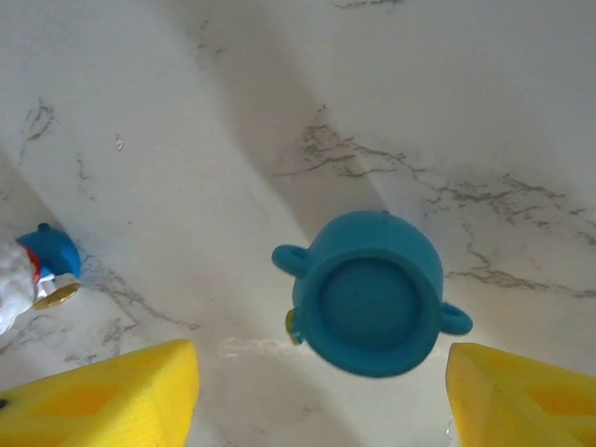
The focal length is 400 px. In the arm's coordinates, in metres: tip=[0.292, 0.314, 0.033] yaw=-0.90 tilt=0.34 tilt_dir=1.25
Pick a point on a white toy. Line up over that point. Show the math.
White toy: at (25, 277)
Going straight down, the gripper lands at: (337, 324)
Error right in the image ≈ -0.075 m
Error up in the image ≈ 0.018 m
Image right, in the arm's axes = (cos(yaw), sin(yaw)) = (cos(-0.90), sin(-0.90)) = (0.622, -0.783)
Image up, in the arm's axes = (-sin(yaw), cos(yaw)) = (0.783, 0.622)
Move = error right × image right + error up × image up = -0.075 × (0.622, -0.783) + 0.018 × (0.783, 0.622) = (-0.033, 0.070) m
New position = tip + move = (0.292, 0.314) + (-0.033, 0.070) = (0.259, 0.384) m
Distance to move = √((-0.033)² + 0.070²) = 0.077 m
Lined up before moving (within 0.02 m)? 0.077 ≥ 0.02, so no
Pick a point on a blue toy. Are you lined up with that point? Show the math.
Blue toy: at (369, 307)
Going straight down, the gripper lands at: (337, 324)
Error right in the image ≈ 0.012 m
Error up in the image ≈ 0.023 m
Image right, in the arm's axes = (cos(yaw), sin(yaw)) = (cos(-0.90), sin(-0.90)) = (0.622, -0.783)
Image up, in the arm's axes = (-sin(yaw), cos(yaw)) = (0.783, 0.622)
Move = error right × image right + error up × image up = 0.012 × (0.622, -0.783) + 0.023 × (0.783, 0.622) = (0.025, 0.005) m
New position = tip + move = (0.292, 0.314) + (0.025, 0.005) = (0.317, 0.319) m
Distance to move = √(0.025² + 0.005²) = 0.025 m
Lined up (within 0.02 m)? 0.025 ≥ 0.02, so no
